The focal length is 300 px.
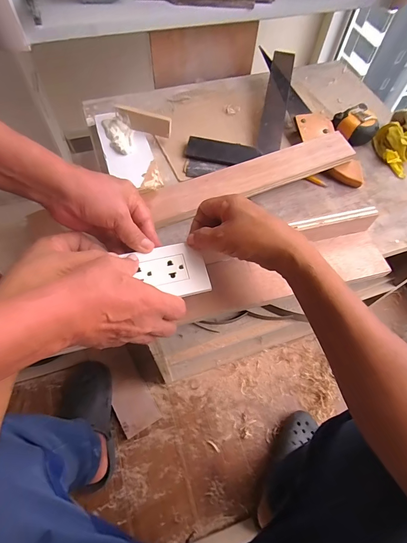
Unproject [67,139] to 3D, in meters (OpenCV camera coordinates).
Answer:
(-0.523, -0.507, 1.155)

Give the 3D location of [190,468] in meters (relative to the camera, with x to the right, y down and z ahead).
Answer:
(-0.031, 0.476, 0.725)

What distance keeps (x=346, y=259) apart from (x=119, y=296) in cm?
32.5

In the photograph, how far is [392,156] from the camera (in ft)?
1.730

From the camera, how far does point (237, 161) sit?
521 millimetres

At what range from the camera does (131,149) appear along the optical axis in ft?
1.690

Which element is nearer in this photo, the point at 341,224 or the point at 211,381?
the point at 341,224

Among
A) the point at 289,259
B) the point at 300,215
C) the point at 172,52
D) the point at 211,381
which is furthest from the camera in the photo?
the point at 211,381

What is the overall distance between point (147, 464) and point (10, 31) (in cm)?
89.7

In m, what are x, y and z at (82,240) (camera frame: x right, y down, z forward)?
(-0.150, -0.038, 0.371)

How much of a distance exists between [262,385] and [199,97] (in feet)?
2.386

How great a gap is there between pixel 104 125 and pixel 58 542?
59.5 centimetres

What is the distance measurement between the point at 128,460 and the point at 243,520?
11.73 inches

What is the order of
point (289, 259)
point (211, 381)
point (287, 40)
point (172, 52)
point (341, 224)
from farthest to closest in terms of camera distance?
point (287, 40), point (211, 381), point (172, 52), point (341, 224), point (289, 259)

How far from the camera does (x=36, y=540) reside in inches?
12.06

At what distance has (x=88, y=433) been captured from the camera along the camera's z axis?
592mm

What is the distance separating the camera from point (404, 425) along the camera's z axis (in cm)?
26.9

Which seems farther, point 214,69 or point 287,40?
point 287,40

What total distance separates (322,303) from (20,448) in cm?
37.6

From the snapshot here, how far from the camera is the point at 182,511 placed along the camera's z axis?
2.245ft

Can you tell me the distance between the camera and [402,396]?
27.0 centimetres

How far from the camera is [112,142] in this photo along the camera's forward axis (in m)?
0.516
